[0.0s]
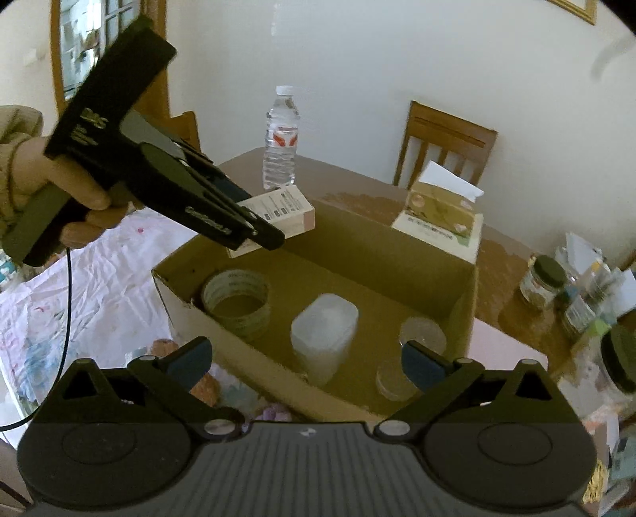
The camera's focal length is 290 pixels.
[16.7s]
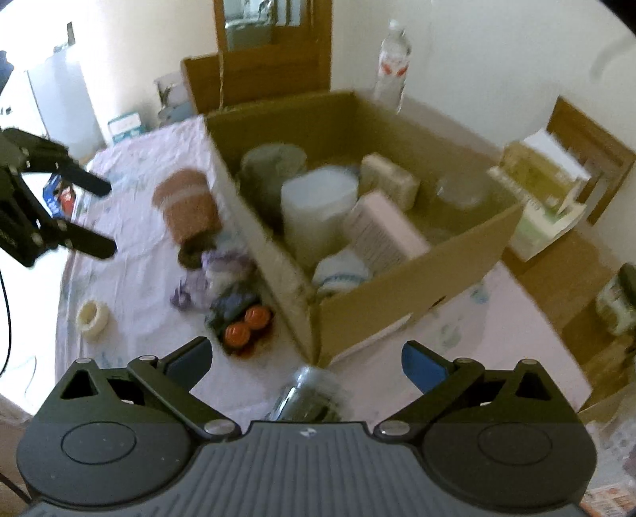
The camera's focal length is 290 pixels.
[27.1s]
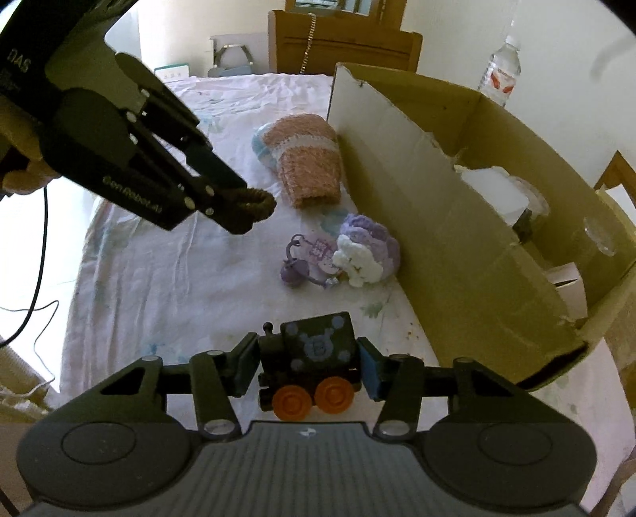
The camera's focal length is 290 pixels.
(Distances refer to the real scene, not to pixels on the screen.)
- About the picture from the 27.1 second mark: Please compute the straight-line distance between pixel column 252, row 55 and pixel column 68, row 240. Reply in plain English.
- Straight line: 145.0 cm.
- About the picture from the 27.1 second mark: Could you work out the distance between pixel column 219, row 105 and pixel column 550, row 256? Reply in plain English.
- 47.4 cm
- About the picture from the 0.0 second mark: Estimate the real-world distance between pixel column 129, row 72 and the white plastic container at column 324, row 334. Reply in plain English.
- That's roughly 24.1 cm.
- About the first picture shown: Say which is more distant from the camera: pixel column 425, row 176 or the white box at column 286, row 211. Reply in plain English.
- Pixel column 425, row 176 is farther.
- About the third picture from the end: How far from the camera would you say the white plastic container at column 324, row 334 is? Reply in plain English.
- Depth: 25.9 cm.
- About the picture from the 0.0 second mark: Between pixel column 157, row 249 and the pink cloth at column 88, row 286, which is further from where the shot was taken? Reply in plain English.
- pixel column 157, row 249
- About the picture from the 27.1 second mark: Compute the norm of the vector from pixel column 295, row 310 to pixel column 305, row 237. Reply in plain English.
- ~5.6 cm
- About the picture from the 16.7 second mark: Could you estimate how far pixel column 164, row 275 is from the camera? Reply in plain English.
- Looks like 28.8 cm.
